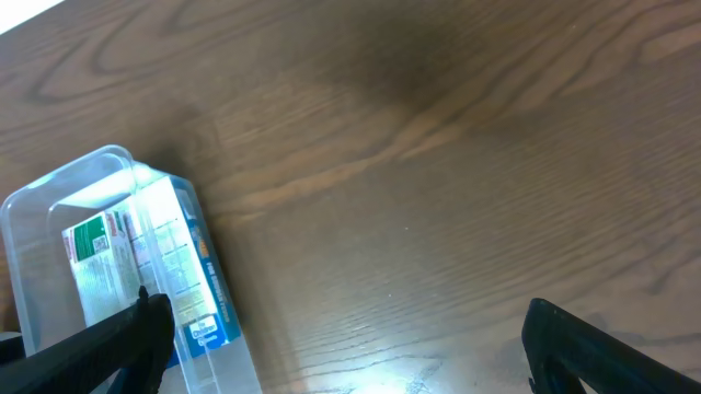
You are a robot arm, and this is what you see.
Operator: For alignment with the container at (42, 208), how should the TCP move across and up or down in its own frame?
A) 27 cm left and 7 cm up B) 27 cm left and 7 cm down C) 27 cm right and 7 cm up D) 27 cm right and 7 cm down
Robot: B
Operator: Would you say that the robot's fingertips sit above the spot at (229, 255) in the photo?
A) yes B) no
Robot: B
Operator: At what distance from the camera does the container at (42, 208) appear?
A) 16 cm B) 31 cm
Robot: B
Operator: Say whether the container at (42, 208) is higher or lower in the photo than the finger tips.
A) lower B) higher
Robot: B
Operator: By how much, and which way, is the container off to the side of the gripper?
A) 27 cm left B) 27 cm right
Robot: A
